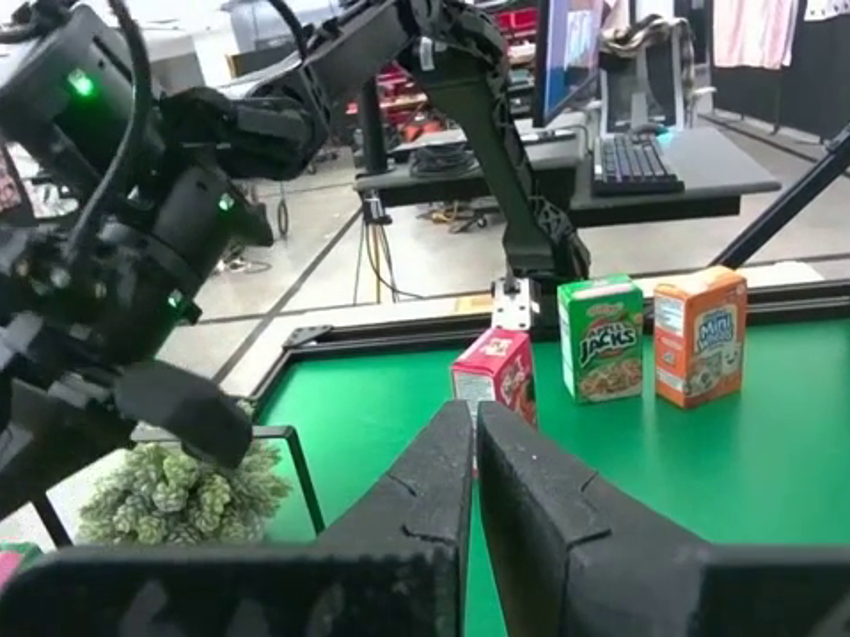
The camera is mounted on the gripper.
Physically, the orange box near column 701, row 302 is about 0.13 metres in length.
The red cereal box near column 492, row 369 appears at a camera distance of 0.46 metres.
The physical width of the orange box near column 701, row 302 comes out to 0.08 metres.
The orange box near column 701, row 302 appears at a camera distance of 0.52 metres.
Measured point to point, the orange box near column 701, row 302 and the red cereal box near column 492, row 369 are 0.21 metres apart.
